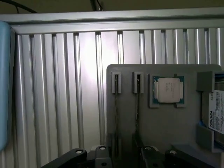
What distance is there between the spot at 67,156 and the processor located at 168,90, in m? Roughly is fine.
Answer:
roughly 0.19 m
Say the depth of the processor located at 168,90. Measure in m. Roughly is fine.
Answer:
roughly 0.23 m
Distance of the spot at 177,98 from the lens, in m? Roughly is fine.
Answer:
roughly 0.23 m
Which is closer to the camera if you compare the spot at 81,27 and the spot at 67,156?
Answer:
the spot at 67,156
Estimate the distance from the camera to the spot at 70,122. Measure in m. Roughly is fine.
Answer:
roughly 0.25 m
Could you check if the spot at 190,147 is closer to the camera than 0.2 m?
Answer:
no
